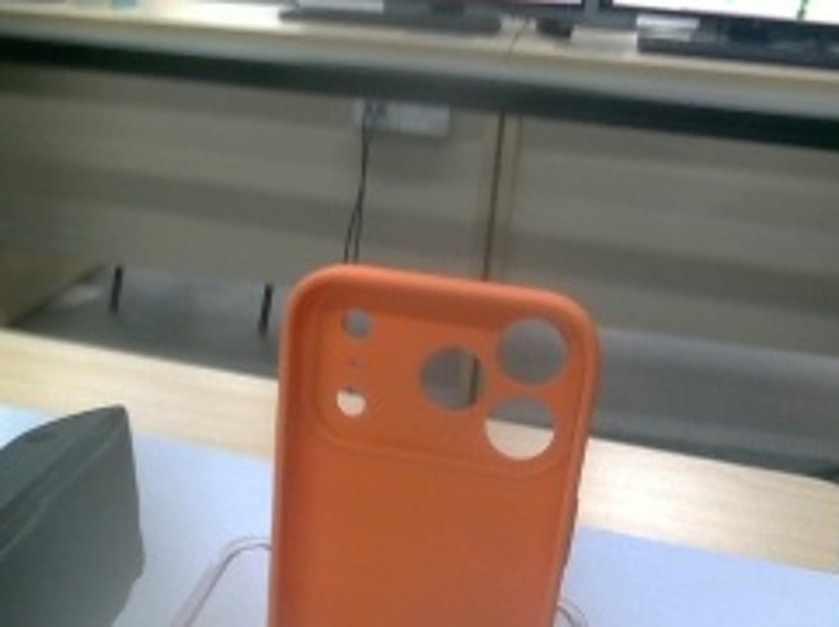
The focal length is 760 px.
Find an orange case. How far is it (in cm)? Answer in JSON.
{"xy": [422, 531], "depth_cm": 19.5}
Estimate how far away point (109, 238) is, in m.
1.579
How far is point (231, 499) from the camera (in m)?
0.335
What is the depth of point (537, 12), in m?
1.546
